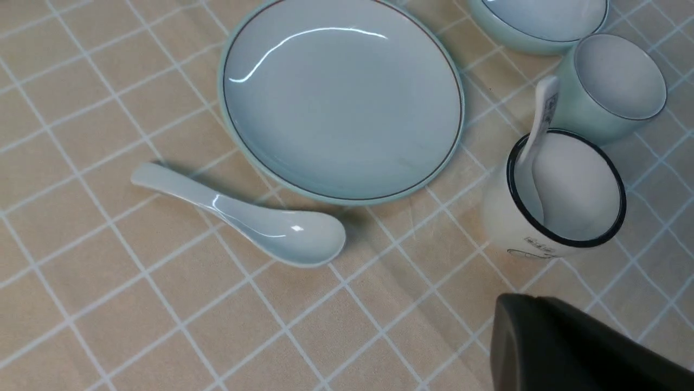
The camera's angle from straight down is 25 deg.
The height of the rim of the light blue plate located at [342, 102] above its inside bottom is 14 mm.
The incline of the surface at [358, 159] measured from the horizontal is 10 deg.
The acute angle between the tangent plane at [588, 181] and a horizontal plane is 67 deg.
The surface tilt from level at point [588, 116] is 84 deg.
